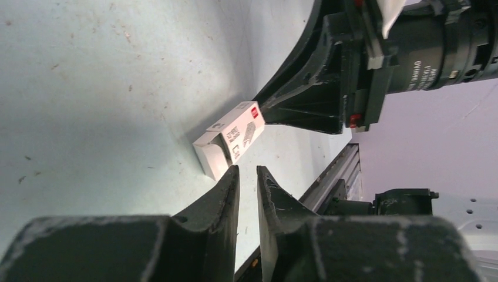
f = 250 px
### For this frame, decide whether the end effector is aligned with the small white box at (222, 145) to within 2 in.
Yes.

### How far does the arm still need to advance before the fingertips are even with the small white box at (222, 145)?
~3.3 cm.

